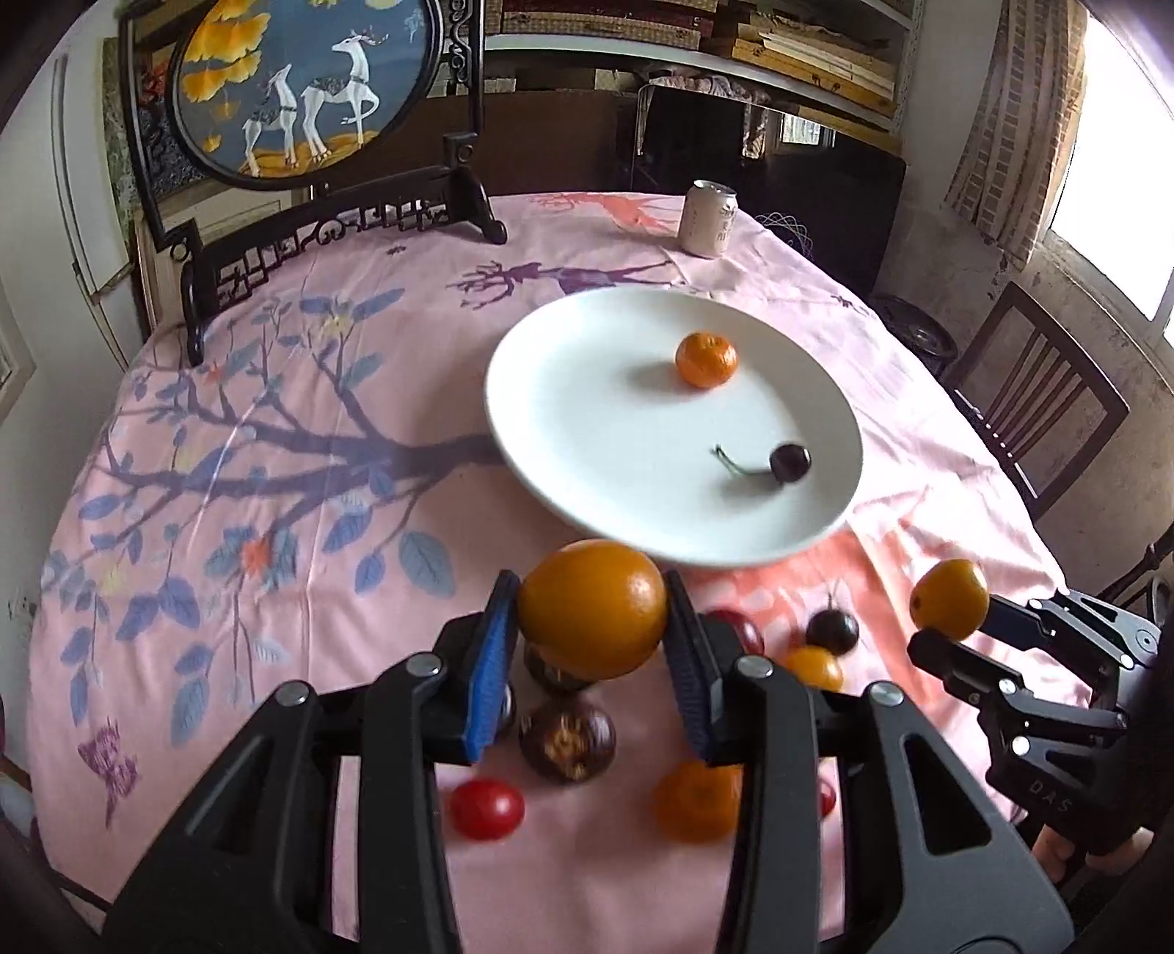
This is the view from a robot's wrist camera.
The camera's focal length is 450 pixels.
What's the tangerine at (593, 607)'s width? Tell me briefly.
The true width of the tangerine at (593, 607) is 3.6 cm.
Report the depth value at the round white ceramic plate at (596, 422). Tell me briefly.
The round white ceramic plate at (596, 422) sits 29.2 cm from the camera.
